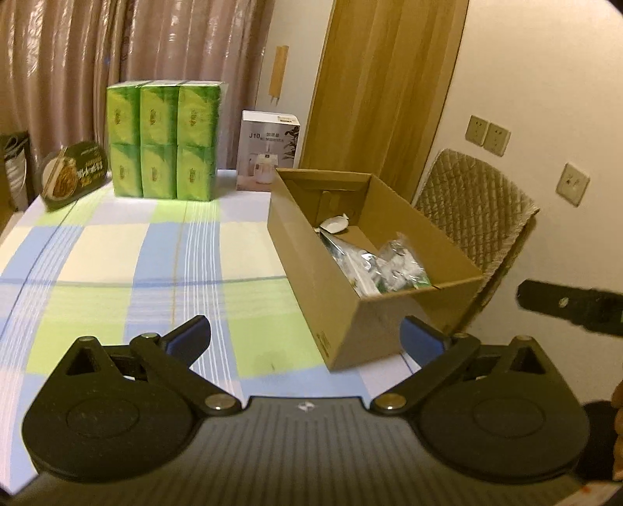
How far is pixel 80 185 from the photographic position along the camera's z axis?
0.518 meters

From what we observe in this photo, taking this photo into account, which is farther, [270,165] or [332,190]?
[270,165]

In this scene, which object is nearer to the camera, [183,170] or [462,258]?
[462,258]

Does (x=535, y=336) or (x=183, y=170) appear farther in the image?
(x=535, y=336)

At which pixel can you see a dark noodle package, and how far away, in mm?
(74, 171), 494 mm

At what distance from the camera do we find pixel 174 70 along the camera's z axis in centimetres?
117.1

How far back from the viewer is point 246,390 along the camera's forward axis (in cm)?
29.3

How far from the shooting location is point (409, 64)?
756 millimetres

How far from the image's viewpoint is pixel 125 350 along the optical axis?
81 millimetres

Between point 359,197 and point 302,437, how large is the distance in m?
0.582

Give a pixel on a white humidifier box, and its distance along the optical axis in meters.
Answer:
(269, 150), 0.648 meters

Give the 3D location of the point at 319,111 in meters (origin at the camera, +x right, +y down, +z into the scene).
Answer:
(0.037, -0.393, 0.776)

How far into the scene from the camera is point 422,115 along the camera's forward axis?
889mm

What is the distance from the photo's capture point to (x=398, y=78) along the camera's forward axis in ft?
2.547

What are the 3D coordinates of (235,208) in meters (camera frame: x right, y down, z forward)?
(-0.155, -0.086, 0.621)

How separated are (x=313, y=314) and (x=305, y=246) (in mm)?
90

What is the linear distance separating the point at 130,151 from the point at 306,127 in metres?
0.494

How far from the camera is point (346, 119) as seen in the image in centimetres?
81.6

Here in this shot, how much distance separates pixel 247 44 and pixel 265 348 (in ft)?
4.835
